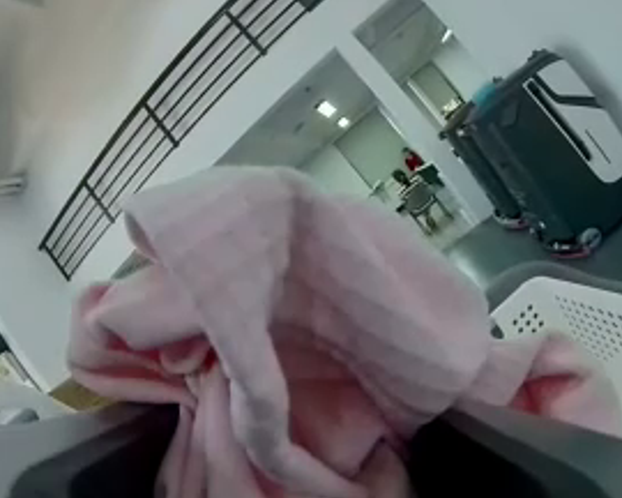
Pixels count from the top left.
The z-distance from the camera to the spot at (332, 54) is 3.41 m.
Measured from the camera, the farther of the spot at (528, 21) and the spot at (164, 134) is the spot at (164, 134).
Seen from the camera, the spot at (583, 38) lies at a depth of 1.42 m.
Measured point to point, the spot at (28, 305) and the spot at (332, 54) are 5.51 m apart.
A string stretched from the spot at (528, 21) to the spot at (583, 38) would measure 0.46 m.
